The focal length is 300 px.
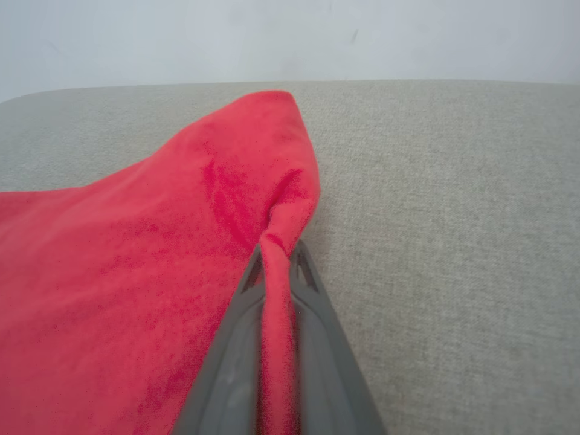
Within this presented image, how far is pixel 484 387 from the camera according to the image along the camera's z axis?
100 mm

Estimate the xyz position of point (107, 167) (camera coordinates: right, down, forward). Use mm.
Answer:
(-136, -37, 224)

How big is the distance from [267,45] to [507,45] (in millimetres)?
330

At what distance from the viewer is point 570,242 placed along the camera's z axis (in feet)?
0.444

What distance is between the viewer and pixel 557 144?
0.190m

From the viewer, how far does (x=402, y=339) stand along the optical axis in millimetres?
114

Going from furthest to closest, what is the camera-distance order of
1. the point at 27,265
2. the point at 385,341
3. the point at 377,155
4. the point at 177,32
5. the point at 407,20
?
the point at 177,32 → the point at 407,20 → the point at 377,155 → the point at 27,265 → the point at 385,341

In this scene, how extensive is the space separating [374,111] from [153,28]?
0.450 metres

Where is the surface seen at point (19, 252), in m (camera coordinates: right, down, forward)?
(-0.140, 0.018, 0.150)

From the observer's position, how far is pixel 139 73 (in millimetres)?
565

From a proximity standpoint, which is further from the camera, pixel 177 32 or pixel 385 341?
pixel 177 32

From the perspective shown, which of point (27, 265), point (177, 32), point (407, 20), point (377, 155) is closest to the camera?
point (27, 265)

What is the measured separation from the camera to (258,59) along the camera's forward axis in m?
0.494

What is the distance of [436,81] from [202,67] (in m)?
0.397

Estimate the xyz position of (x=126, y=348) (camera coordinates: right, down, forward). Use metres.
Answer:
(-0.063, 0.050, 0.110)

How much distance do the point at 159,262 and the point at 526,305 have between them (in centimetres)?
15.8

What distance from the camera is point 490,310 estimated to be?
0.118m

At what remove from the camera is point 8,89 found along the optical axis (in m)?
0.675

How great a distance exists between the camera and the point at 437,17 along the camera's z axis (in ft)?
1.297

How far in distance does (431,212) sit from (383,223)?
2.7 centimetres

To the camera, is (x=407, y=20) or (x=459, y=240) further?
(x=407, y=20)

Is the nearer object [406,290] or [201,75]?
[406,290]

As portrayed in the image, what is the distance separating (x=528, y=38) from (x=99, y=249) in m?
0.518
